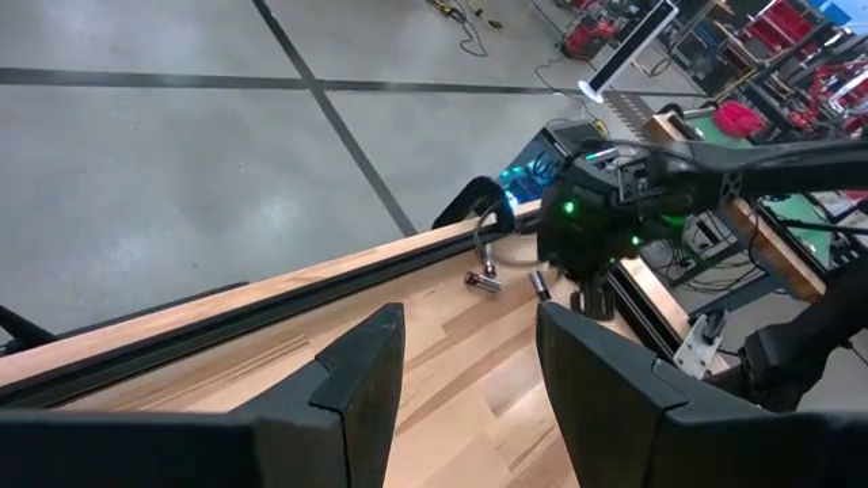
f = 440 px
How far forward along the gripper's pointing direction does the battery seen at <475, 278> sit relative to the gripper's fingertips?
The battery seen at <475, 278> is 409 millimeters ahead.

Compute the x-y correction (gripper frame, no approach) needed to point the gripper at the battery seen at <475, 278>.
It's 37 millimeters to the right and 169 millimeters down.

